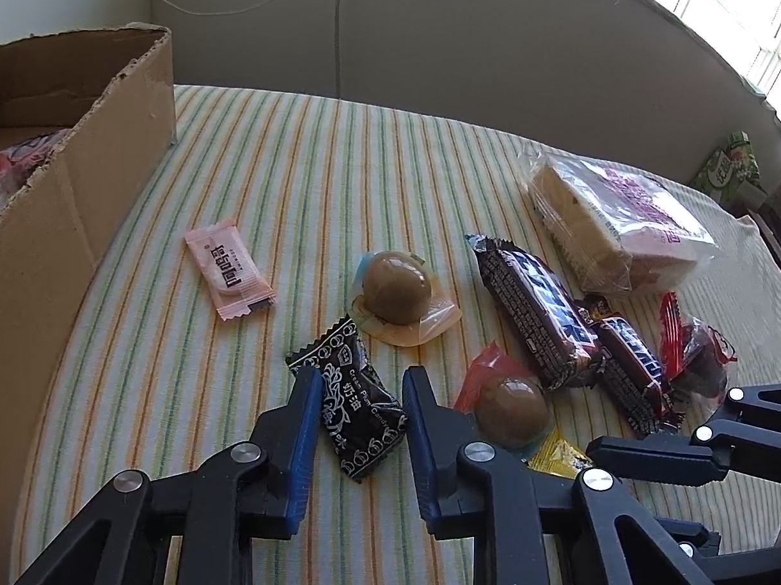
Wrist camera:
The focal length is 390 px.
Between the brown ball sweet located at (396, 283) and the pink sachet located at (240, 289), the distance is 0.057 meters.
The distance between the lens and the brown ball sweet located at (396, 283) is 0.141 meters.
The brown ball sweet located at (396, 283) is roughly 0.026 meters across.
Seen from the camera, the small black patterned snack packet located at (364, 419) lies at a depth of 0.111 meters.
